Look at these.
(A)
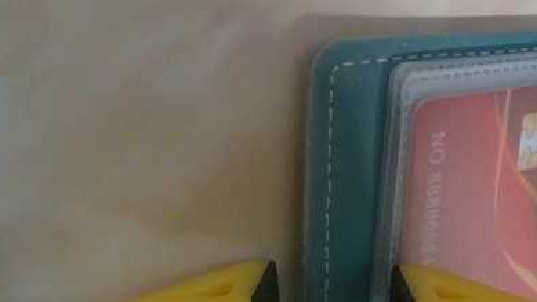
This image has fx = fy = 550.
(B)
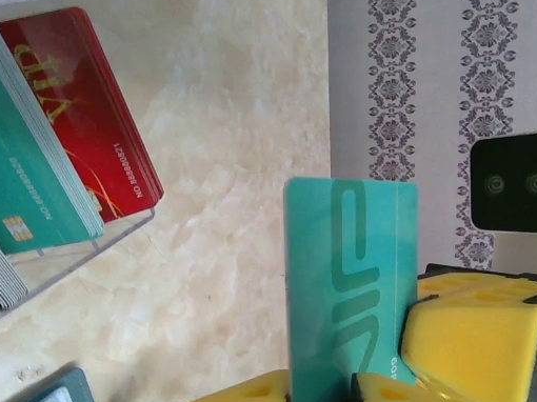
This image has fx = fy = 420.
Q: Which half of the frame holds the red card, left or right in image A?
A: Right.
